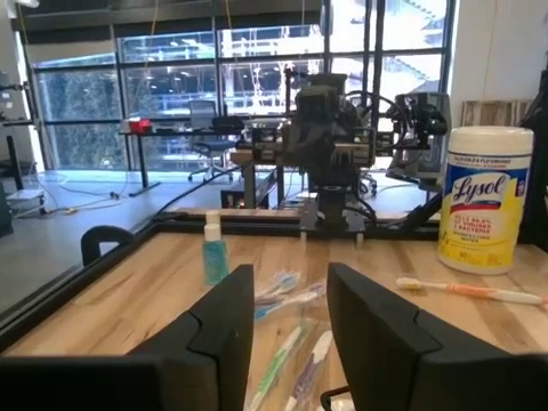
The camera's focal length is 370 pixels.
Splitting the image down the middle and listing items per half, on which half's list, left or right, does the white-lidded wipes canister appear?
Options: right | left
right
Taking max over x of the image's centre point and the white-lidded wipes canister, which would be picked, the centre or the object?
Options: the centre | the object
the object
